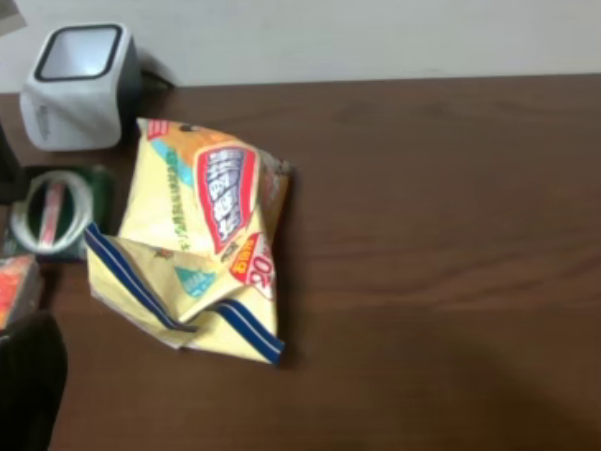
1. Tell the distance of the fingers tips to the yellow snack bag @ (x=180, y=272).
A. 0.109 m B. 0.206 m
B
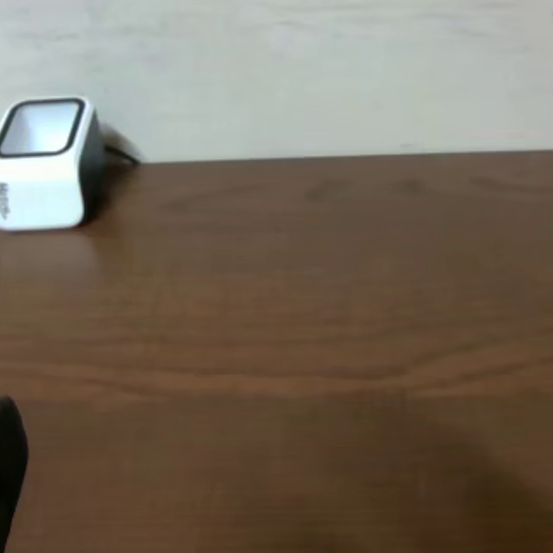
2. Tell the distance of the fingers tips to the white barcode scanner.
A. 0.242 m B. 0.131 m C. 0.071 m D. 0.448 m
D
